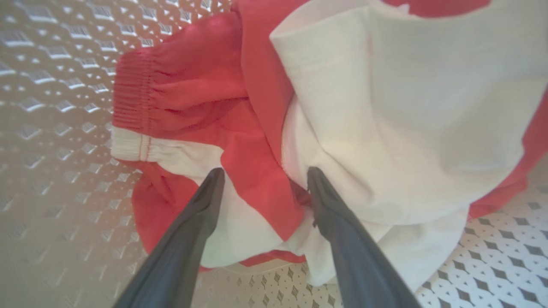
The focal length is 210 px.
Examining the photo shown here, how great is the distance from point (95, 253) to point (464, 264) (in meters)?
0.238

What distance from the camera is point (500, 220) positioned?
133 millimetres

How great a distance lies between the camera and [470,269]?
130 millimetres

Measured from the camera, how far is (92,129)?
122 millimetres

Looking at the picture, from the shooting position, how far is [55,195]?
110 millimetres

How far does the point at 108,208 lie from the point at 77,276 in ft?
0.138

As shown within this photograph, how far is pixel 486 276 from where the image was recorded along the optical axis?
122 mm

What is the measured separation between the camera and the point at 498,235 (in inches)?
5.14

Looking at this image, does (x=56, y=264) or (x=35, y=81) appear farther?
(x=56, y=264)

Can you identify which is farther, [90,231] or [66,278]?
[90,231]

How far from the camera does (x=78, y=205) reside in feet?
0.403

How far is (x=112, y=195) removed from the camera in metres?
0.144

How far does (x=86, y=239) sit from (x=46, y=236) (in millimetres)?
23

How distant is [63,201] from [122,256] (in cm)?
5.5

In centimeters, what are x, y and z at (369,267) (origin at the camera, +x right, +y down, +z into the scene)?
(2.8, 3.5, 6.0)

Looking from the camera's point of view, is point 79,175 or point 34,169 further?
point 79,175

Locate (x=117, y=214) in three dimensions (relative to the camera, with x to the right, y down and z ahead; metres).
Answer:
(-0.109, 0.047, 0.147)

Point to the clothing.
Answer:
(385,107)
